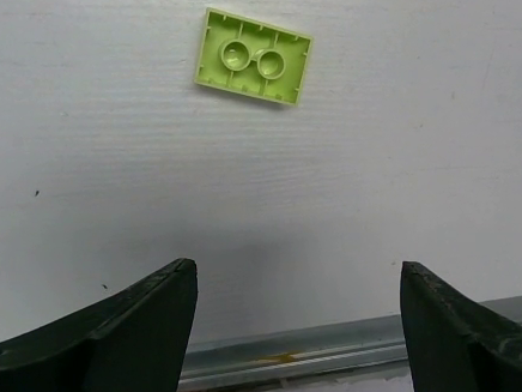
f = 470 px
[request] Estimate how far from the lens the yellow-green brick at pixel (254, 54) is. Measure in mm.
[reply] 209 millimetres
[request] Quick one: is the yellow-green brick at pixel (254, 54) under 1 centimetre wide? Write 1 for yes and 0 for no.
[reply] 0
